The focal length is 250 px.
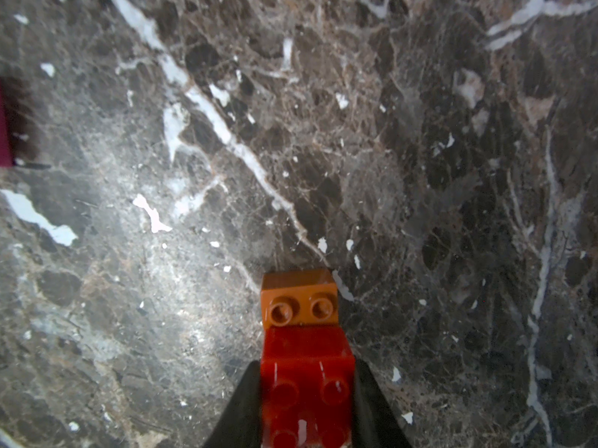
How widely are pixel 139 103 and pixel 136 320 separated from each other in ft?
0.294

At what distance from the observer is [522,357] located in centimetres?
14.1

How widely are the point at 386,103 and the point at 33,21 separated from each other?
0.458ft

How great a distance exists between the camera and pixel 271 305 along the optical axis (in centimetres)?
9.7

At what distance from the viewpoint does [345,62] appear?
0.108 m

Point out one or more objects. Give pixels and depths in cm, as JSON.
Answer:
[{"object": "orange brick", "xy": [299, 302], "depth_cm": 10.1}, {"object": "red square brick", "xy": [306, 392], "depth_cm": 8.2}, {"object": "marble table", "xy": [452, 155], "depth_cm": 11.8}]

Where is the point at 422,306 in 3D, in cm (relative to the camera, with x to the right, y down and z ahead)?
(6.5, 4.1, 13.0)

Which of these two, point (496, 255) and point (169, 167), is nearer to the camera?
point (169, 167)

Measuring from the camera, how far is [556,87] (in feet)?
0.385

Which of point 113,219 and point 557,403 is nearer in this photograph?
point 113,219

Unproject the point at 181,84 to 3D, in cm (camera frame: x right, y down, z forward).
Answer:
(-4.7, -5.2, 10.4)

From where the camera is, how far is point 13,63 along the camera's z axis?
0.098m

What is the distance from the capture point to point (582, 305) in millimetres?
139

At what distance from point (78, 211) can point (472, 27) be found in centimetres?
18.5

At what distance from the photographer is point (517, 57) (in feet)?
0.373

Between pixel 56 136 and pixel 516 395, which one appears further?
pixel 516 395

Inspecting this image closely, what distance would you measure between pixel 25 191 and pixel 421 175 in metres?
0.171

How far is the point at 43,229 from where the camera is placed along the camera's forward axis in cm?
10.8
